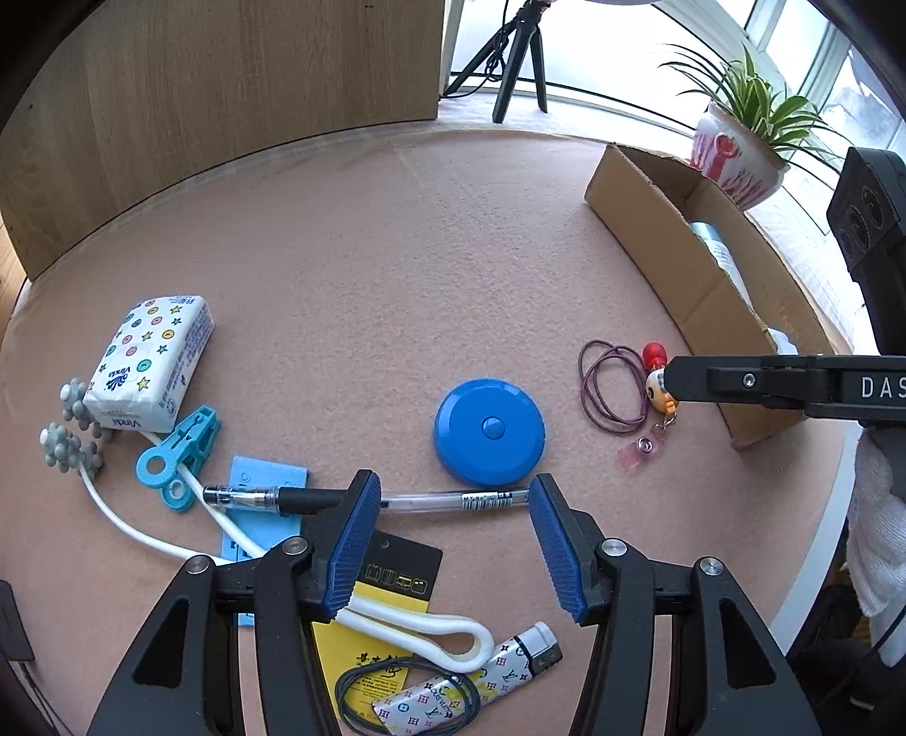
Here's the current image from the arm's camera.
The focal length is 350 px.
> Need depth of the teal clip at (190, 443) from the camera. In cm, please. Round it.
That's 12 cm.
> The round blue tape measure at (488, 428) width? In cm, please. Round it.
5 cm or so.
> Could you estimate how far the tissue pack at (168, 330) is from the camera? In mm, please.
That's 124 mm.
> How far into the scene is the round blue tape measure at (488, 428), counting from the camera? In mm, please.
The depth is 148 mm.
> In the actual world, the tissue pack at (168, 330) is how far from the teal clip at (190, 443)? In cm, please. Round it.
Somewhere around 6 cm.
